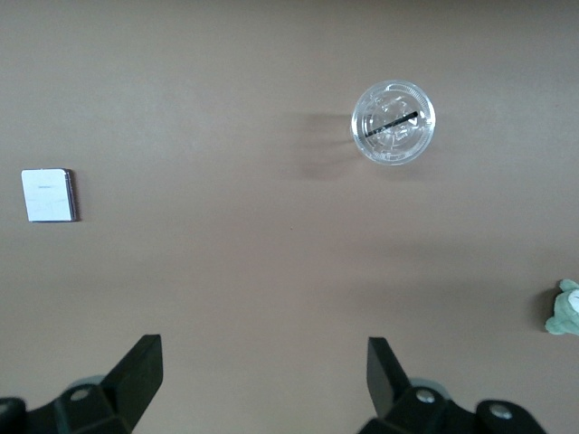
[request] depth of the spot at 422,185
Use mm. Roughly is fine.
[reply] Around 562 millimeters.
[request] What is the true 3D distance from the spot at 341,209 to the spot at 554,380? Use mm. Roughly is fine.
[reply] Best guess: 485 millimeters.
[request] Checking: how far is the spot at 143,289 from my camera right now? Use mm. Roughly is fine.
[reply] 600 millimeters, roughly.
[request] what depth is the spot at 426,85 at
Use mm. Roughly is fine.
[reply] 537 millimeters.
